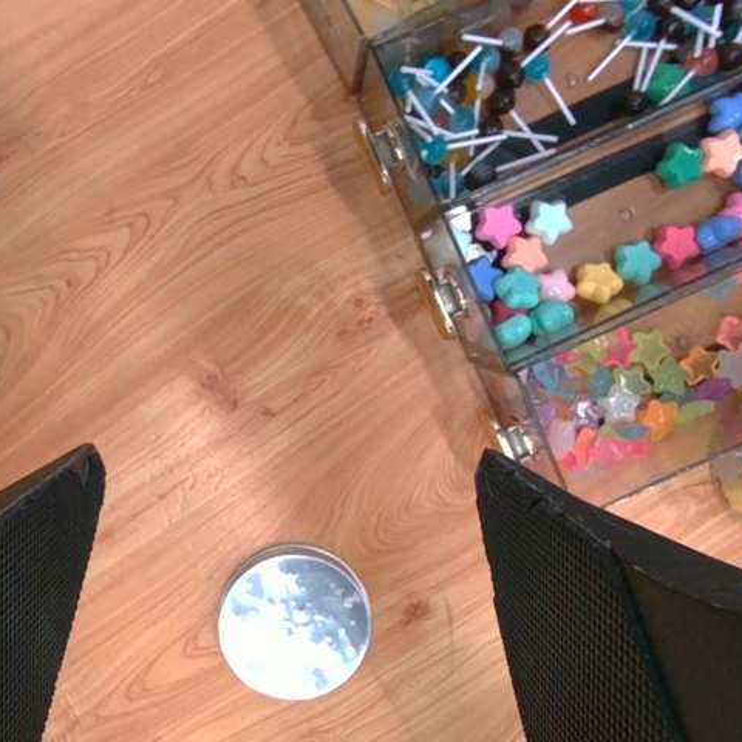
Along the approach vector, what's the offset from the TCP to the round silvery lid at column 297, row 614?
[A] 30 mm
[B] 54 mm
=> [B]
